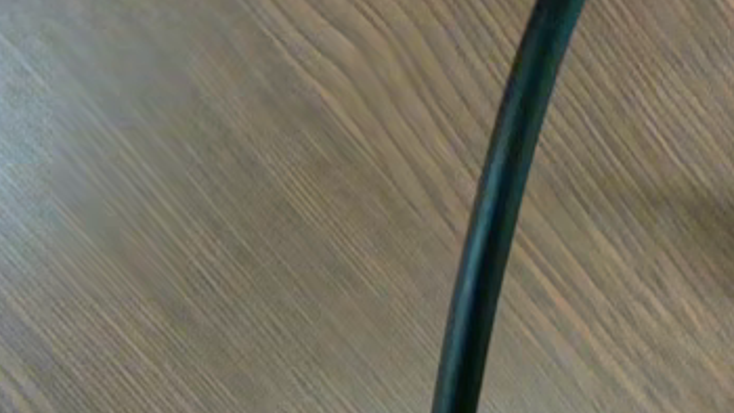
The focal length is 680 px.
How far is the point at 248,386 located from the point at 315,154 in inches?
2.95

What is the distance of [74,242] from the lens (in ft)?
0.73

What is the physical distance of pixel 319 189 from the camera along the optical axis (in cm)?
21.1

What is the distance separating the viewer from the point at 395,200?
0.682 feet

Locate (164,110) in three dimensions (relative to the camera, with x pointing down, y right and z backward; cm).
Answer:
(-2.9, -6.0, -21.8)

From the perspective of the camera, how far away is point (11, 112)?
22.5 cm

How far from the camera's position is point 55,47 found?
0.22 m

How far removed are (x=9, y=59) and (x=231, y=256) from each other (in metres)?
0.09

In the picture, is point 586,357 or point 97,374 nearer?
point 586,357

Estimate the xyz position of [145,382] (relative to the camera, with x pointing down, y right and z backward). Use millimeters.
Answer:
(55, -68, -218)

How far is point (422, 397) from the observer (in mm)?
205

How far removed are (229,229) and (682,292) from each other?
0.14m

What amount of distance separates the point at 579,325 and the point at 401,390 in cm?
5.8

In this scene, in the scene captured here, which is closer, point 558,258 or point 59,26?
point 558,258

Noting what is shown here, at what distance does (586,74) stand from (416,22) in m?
0.05

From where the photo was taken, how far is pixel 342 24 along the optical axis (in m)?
0.21

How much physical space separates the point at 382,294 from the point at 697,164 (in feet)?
0.34

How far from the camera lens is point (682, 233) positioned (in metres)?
0.20

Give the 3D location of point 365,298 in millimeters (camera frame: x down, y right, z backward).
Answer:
(28, 0, -209)

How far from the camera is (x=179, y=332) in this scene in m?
0.22

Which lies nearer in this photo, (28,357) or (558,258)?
(558,258)
